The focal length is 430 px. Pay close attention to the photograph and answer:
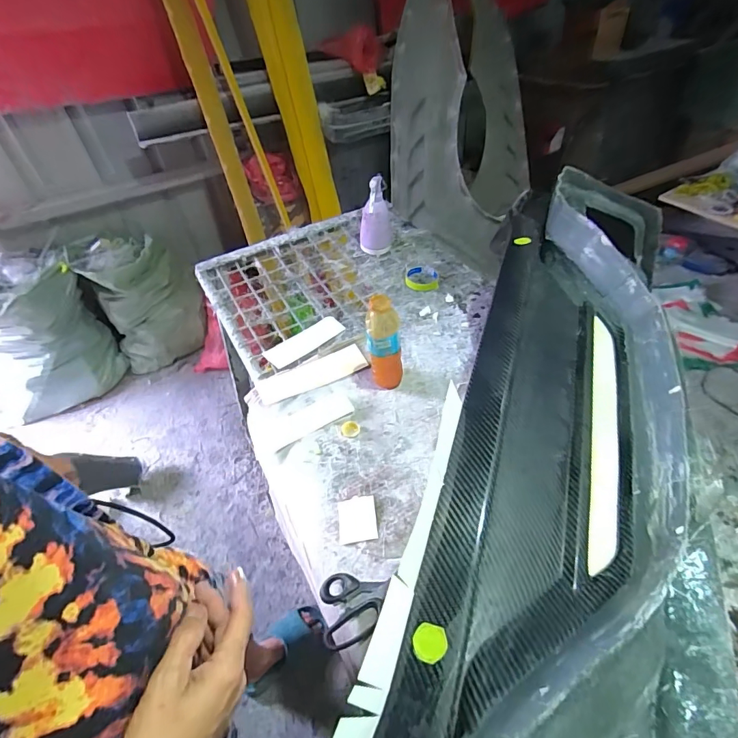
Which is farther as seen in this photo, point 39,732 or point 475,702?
point 475,702

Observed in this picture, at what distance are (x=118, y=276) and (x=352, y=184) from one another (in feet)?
3.474

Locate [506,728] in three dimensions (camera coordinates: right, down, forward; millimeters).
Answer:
(86, 223, 270)

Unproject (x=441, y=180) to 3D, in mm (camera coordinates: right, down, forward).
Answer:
(319, -832, 1918)

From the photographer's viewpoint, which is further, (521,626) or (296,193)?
(296,193)

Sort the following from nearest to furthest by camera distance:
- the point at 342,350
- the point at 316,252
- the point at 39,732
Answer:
the point at 39,732, the point at 342,350, the point at 316,252

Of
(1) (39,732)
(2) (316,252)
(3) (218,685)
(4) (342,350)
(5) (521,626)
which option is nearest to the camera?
(1) (39,732)

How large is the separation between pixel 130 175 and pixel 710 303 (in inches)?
105.91

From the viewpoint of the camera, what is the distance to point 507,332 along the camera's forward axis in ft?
1.649

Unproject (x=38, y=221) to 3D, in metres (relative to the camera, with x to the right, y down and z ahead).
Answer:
(-1.322, -0.592, 1.737)

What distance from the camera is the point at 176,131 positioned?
1610 millimetres

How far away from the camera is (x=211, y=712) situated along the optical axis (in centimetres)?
29.5

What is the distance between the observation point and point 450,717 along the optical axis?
293 millimetres

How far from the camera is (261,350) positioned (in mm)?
978

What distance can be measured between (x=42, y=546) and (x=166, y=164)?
2057 millimetres

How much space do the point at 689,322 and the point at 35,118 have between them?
2.757 meters

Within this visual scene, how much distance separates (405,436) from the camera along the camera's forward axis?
0.794 metres

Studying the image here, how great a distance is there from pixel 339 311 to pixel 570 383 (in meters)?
0.634

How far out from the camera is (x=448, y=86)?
5.780ft

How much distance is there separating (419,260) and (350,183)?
0.985 meters

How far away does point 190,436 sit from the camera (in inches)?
69.06

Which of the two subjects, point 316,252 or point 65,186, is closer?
point 316,252

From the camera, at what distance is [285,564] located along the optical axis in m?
1.386
